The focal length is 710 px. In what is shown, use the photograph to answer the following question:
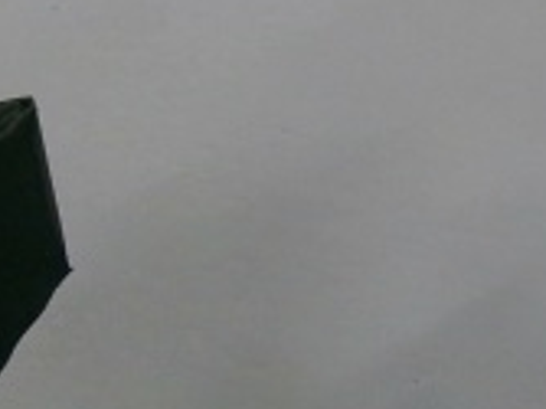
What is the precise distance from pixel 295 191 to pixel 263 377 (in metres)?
0.056

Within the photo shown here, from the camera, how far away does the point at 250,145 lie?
213mm

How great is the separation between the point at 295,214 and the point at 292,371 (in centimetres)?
4.6

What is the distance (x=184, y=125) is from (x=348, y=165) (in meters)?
0.052

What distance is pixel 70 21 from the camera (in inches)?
9.98

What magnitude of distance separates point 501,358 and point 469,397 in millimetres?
13

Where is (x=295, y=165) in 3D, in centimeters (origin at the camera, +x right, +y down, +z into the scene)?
(0.7, -1.1, 20.7)

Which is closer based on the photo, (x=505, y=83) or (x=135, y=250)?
(x=135, y=250)

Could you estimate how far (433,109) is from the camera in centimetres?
21.5

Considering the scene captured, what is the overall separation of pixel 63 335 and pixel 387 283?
0.269 ft

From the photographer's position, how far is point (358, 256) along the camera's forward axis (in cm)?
18.7

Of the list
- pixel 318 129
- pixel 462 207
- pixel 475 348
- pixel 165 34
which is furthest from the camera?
pixel 165 34

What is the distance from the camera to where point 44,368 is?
17.8cm

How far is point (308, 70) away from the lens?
230mm

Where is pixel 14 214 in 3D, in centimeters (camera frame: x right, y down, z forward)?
(-2.9, 0.1, 8.4)

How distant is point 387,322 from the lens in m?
0.175

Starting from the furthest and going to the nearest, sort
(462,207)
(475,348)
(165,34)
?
(165,34) > (462,207) > (475,348)

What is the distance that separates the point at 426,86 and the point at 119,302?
0.371 feet

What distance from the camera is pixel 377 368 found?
16.9cm

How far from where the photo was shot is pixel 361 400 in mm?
164

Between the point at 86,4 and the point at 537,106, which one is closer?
the point at 537,106

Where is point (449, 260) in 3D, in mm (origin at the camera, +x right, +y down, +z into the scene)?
(47, 15, 184)

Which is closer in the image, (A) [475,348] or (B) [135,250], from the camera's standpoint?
(A) [475,348]
